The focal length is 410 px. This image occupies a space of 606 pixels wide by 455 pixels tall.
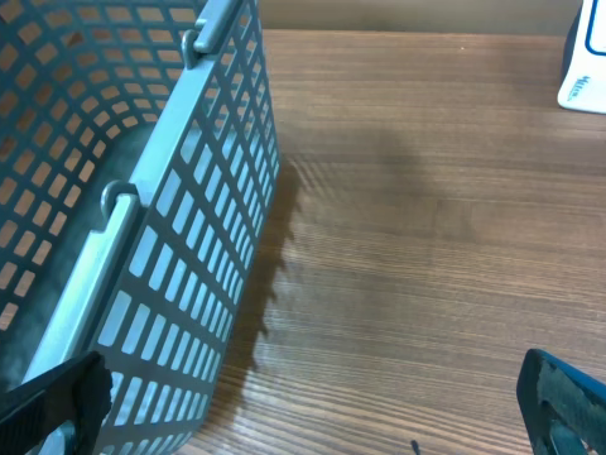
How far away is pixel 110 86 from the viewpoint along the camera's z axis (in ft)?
1.575

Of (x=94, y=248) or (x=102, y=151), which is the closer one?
(x=94, y=248)

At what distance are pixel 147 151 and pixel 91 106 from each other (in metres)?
0.356

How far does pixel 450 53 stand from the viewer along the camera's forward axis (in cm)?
56.5

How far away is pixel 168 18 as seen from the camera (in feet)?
1.270

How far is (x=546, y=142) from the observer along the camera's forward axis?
0.476 metres

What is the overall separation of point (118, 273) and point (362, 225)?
330 millimetres

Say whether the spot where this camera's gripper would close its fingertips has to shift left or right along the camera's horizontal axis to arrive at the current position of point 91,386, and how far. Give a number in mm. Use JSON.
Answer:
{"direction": "left", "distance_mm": 48}

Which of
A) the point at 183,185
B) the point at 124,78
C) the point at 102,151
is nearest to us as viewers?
the point at 183,185

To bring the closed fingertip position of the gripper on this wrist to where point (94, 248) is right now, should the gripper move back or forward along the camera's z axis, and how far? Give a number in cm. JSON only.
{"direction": "forward", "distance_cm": 6.9}

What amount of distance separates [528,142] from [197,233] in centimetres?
41.0

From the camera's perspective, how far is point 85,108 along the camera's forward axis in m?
0.481

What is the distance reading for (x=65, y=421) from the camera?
3.21 inches

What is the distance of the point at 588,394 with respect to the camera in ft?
0.229

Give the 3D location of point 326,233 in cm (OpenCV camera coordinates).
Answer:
(2.7, 0.6, 46.6)

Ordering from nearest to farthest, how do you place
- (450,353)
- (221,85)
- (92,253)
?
(92,253) → (221,85) → (450,353)

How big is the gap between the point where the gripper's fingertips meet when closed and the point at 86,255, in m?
0.113

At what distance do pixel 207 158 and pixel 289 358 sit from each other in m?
0.229

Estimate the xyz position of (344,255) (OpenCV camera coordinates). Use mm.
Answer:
(45, 31, 450)

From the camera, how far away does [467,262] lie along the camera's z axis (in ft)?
1.391

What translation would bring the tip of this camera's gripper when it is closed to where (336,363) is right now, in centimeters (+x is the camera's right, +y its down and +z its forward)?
(3.1, 9.9, 30.4)

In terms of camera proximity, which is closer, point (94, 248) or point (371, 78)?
point (94, 248)

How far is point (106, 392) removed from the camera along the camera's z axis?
97 millimetres

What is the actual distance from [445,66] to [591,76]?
0.176 meters

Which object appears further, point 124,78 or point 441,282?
point 124,78

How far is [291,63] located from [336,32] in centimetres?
9.0

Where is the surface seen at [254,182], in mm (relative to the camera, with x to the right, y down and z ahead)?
(-44, -41, 376)
